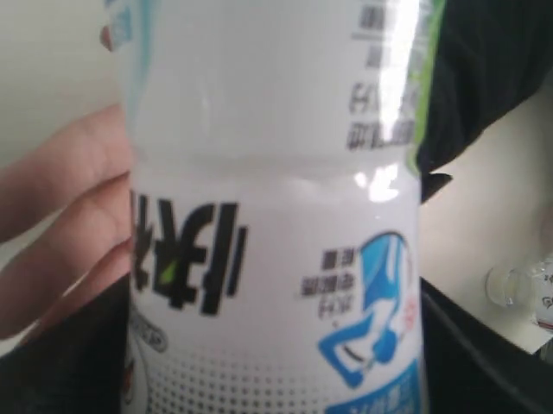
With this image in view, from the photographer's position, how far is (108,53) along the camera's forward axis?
240 mm

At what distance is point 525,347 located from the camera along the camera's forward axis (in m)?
0.474

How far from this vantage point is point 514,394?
6.5cm

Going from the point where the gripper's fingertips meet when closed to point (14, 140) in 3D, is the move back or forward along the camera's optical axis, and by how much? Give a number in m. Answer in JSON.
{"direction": "forward", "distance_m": 0.097}

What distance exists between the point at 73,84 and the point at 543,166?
0.471m

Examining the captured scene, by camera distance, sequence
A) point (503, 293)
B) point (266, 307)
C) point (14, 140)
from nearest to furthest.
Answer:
point (266, 307), point (14, 140), point (503, 293)

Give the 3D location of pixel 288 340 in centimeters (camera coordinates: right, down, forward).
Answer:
(0.2, 2.2, 6.2)

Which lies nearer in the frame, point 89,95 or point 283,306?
point 283,306

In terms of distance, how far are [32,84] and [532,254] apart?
0.487 metres

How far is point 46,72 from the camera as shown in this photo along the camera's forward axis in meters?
0.224

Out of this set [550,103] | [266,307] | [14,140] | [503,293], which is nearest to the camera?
[266,307]

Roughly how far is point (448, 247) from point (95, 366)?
36.9 cm

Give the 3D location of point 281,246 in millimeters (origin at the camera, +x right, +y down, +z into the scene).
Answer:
(1, 8, 61)

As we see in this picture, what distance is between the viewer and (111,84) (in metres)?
0.241

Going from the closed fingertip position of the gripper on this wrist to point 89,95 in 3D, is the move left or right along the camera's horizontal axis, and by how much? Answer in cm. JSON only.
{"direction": "left", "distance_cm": 10.3}

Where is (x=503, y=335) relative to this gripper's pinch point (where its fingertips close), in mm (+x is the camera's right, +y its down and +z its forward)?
(236, 122, 328)

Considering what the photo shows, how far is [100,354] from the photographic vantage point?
0.084 meters

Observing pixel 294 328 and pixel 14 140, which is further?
pixel 14 140

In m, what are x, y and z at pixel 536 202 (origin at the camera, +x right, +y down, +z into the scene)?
(0.283, 0.016, 0.466)

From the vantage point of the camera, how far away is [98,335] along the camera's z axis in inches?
3.28

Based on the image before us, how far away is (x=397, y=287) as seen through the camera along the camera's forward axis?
0.069 m

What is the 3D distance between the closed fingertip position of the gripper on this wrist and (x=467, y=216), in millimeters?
340

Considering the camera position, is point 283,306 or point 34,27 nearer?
point 283,306

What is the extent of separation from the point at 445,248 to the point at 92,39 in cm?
33.0

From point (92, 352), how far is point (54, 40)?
0.652 ft

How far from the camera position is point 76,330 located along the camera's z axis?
0.082 meters
